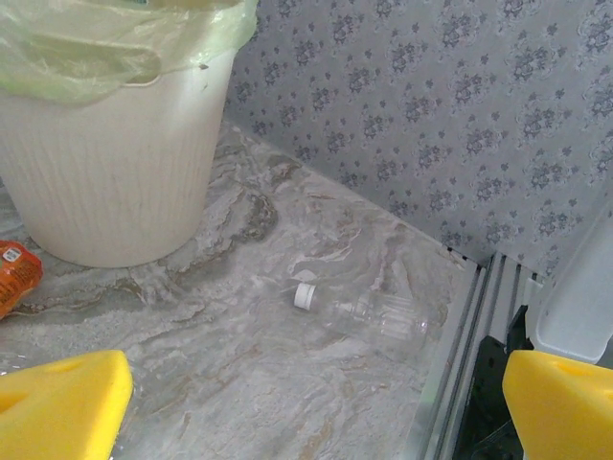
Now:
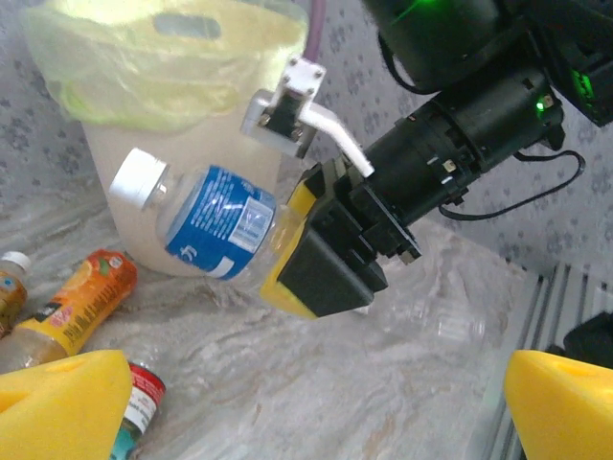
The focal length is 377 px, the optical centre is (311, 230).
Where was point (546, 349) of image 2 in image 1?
[482, 341]
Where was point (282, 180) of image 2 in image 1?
[220, 157]
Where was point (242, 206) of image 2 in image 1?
moved
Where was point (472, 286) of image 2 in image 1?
[415, 276]
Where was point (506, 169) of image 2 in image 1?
[454, 157]
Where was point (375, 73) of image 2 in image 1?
[327, 44]
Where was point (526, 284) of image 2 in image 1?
[465, 273]
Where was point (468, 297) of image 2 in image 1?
[411, 288]
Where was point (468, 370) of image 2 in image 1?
[408, 365]
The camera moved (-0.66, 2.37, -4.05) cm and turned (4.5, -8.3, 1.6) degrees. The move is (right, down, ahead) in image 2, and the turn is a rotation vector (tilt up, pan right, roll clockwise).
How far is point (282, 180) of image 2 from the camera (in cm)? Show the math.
In image 1: (220, 157)
Lens distortion: small
Corrected for the turn = (220, 157) rotated by (-4.5, 8.3, -1.6) degrees = (275, 190)
Parallax in y = 190 - 180 = 10 px
Pixels from centre = 190 - 230 = -40 px
Depth = (focal length * move down - pixels from centre * move ahead) / parallax = (377 * 2.37 - (-40) * (-4.05)) / 10 = (893.49 - 162) / 10 = 731.49 / 10 = 73.1 cm
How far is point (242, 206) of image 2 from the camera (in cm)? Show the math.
In image 1: it moved, so can't triangulate
Estimated depth ≈ 22.1 cm
